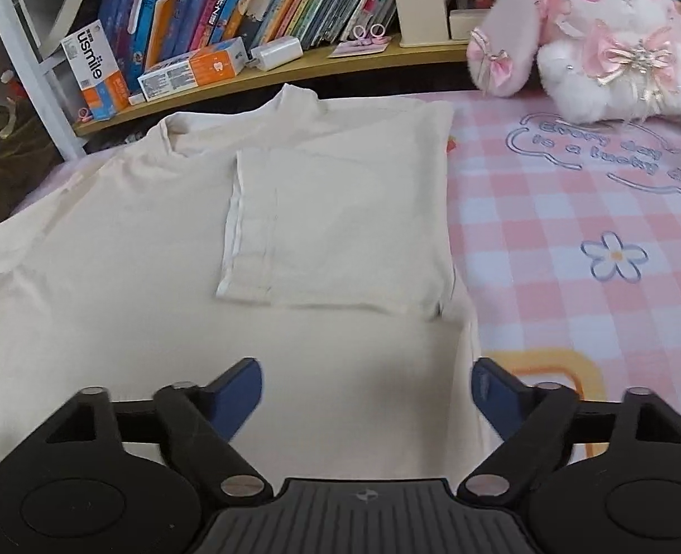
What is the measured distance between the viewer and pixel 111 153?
1.662 feet

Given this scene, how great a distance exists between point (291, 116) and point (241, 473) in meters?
0.393

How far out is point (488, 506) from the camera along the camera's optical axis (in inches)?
2.10

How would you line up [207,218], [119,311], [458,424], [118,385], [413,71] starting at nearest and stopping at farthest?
[458,424], [118,385], [119,311], [207,218], [413,71]

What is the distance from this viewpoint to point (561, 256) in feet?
0.723

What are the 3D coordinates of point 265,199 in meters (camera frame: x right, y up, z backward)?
(-0.056, 0.058, -0.307)

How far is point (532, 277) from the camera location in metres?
0.216

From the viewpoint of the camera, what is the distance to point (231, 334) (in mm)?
236

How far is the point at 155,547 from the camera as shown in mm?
43

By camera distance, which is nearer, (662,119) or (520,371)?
(520,371)

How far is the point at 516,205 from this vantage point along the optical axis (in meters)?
0.257

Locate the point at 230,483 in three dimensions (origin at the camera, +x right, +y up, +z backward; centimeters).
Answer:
(-1.8, -3.3, -5.9)

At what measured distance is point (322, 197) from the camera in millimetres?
297

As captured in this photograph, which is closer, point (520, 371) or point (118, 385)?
point (520, 371)

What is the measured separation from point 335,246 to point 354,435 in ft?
0.401

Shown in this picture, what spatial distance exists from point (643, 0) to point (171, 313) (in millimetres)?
446

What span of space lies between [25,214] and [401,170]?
1.700 feet
